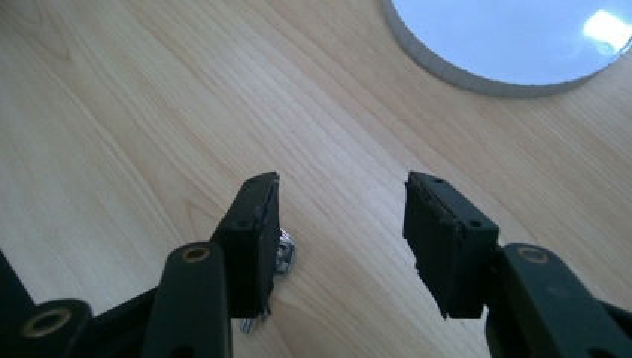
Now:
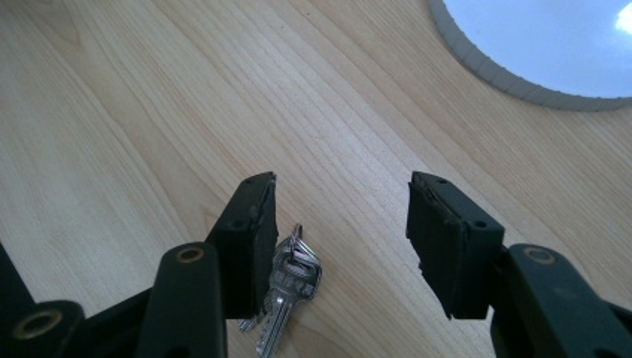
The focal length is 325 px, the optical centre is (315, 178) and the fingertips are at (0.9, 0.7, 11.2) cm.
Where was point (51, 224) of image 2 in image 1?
[44, 223]
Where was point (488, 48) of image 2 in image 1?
[435, 46]
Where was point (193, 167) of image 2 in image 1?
[176, 164]
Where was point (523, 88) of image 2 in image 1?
[469, 80]
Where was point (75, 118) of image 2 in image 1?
[65, 125]
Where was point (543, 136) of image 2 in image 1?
[489, 121]
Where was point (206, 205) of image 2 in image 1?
[189, 197]
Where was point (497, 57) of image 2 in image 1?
[443, 54]
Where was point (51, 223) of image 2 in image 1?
[44, 221]
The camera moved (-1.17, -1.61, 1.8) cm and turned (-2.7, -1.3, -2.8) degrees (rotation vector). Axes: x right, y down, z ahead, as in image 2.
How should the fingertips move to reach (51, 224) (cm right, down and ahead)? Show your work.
In image 1: (44, 223)
Lens distortion: small
Corrected for the turn = (44, 223) rotated by (2.7, 1.3, 2.8) degrees = (56, 194)
Disparity in y = 194 − 224 = -30 px
Pixels from centre = 194 − 178 = 16 px
Depth = (focal length × move down − pixels from centre × move ahead) / disparity = (325 × (-1.61) − 16 × 1.8) / (-30) = (-523.25 − 28.8) / (-30) = -552.05 / (-30) = 18.4 cm
Right of the camera ≈ -15.1 cm
Down from the camera ≈ 2.6 cm
Offset = (right, down, depth) − fingertips = (-15.1, 2.6, 18.4) − (0.9, 0.7, 11.2) = (-16.0, 1.9, 7.2) cm
Between the fingers? no
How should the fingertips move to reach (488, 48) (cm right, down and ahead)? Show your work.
In image 1: (435, 46)
Lens distortion: small
Corrected for the turn = (435, 46) rotated by (2.7, 1.3, 2.8) degrees = (453, 33)
Disparity in x = 453 − 488 = -35 px
Pixels from centre = 453 − 315 = 138 px
Depth = (focal length × move right − pixels from centre × move ahead) / disparity = (325 × (-1.17) − 138 × 1.8) / (-35) = (-380.25 − 248.4) / (-35) = -628.65 / (-35) = 18.0 cm
Right of the camera = (x − centre x) × depth / focal length = (488 − 315) × 18.0 / 325 = 9.6 cm
Down from the camera = (y − centre y) × depth / focal length = (48 − 178) × 18.0 / 325 = -7.2 cm
Offset = (right, down, depth) − fingertips = (9.6, -7.2, 18.0) − (0.9, 0.7, 11.2) = (8.7, -7.9, 6.8) cm
Between the fingers? no
